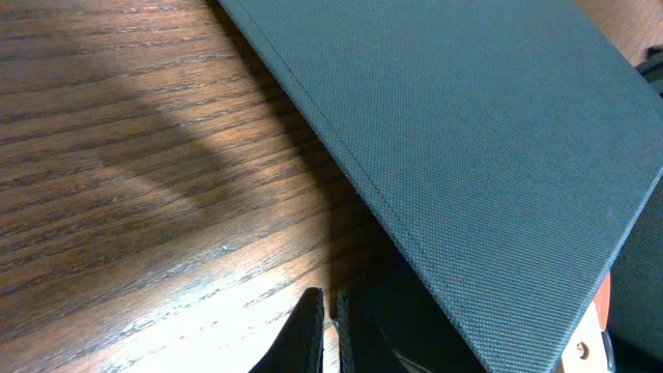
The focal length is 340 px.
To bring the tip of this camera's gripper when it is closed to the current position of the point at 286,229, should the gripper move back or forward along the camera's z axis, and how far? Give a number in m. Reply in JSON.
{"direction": "forward", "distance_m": 0.043}

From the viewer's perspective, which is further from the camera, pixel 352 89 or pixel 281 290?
pixel 281 290

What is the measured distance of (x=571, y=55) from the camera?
0.159 meters

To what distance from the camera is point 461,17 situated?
0.138m

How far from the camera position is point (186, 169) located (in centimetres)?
11.6

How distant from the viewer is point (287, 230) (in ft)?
0.453

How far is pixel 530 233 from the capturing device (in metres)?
0.105

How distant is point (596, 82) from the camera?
0.158m

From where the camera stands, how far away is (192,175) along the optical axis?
11.7 cm

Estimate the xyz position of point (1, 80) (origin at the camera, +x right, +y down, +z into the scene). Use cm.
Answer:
(-9.0, -2.9, 9.0)

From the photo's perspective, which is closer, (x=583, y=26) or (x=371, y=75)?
(x=371, y=75)

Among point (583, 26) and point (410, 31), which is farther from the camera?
point (583, 26)

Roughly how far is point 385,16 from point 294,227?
0.290 ft

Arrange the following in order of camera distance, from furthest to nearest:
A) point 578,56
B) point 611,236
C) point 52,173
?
point 578,56, point 611,236, point 52,173

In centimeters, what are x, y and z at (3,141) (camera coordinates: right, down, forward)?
(-9.0, -1.2, 9.0)

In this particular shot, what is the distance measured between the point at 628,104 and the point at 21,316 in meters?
0.251

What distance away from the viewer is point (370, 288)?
0.531ft

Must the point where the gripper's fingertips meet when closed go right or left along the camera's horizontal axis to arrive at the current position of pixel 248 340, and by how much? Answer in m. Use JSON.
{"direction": "left", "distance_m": 0.032}

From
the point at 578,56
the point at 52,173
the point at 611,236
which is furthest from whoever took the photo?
the point at 578,56

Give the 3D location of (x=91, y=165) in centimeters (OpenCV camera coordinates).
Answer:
(-7.4, -0.7, 10.1)

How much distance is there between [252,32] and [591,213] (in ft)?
0.429

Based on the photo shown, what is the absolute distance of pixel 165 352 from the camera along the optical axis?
112 mm

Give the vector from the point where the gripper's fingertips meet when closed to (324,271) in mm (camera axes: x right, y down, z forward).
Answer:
(-3, 3, 53)

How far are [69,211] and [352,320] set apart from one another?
89 millimetres

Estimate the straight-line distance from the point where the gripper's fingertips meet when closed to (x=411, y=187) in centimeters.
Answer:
4.1
